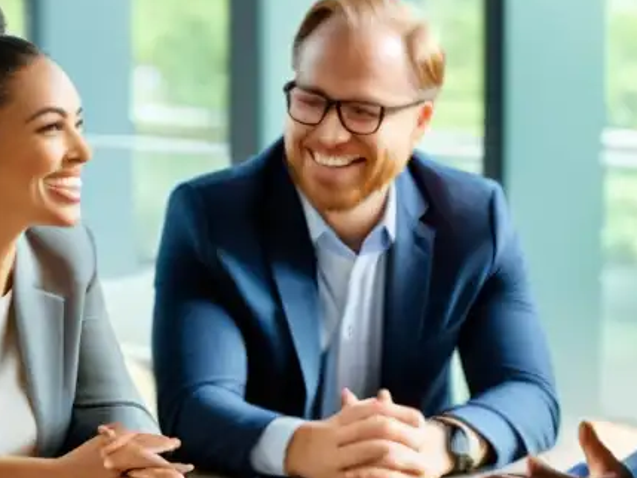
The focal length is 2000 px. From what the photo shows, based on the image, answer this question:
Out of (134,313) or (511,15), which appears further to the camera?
(134,313)

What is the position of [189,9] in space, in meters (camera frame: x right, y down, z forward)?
(-0.50, -0.88, 7.74)

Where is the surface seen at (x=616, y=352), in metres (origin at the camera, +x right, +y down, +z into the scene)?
(0.86, 0.33, 5.80)

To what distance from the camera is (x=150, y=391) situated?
6.76 m

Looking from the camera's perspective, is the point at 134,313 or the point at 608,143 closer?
the point at 608,143

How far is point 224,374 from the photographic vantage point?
272cm

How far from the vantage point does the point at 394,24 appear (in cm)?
282

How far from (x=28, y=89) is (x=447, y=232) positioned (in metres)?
0.63

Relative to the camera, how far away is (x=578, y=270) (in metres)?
5.51

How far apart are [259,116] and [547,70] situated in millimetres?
1052

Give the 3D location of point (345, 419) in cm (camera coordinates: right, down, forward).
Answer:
(3, 22, 245)

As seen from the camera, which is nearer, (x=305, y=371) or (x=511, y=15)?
(x=305, y=371)

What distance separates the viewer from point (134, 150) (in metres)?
7.93

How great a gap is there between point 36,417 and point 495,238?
2.28 feet

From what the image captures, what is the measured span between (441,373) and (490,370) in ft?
0.27

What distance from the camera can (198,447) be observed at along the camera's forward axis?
2.57m

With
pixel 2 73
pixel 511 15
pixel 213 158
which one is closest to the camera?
pixel 2 73

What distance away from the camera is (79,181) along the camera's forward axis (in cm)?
265

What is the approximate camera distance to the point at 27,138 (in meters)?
2.60

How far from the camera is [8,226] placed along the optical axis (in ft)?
8.56

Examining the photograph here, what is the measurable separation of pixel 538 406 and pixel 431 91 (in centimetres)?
48

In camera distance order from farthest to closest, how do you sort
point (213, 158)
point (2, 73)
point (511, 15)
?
point (213, 158), point (511, 15), point (2, 73)

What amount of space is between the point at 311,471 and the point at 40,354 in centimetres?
43
